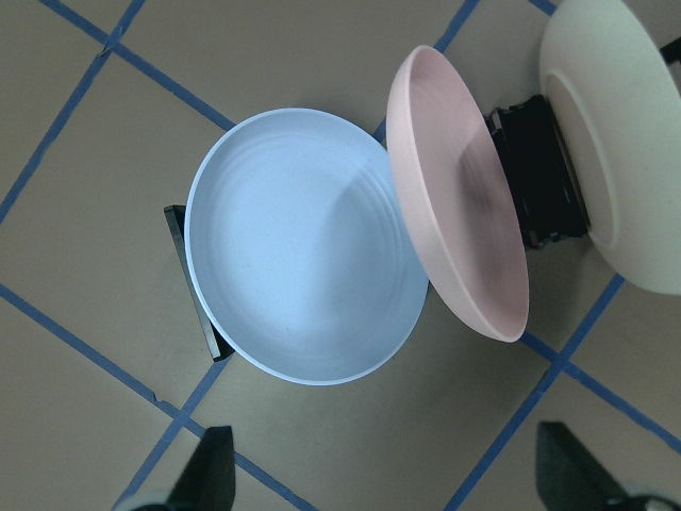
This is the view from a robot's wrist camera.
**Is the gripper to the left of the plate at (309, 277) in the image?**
no

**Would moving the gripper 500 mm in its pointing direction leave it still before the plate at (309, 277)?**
no

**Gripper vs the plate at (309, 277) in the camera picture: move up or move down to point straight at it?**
up

